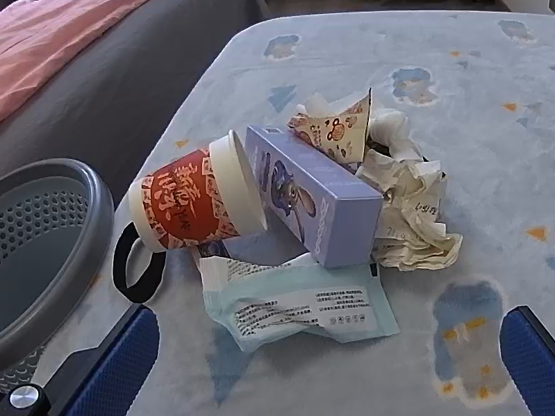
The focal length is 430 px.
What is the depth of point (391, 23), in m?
0.60
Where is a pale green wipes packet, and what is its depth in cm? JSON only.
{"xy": [310, 305], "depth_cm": 22.7}
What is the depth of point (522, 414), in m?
0.19
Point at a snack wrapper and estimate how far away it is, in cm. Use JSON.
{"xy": [334, 128], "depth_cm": 28.7}
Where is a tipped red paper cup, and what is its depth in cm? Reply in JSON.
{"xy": [192, 201], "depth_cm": 25.3}
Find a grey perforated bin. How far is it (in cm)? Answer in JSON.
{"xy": [18, 260], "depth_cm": 42.7}
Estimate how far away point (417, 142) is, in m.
0.38
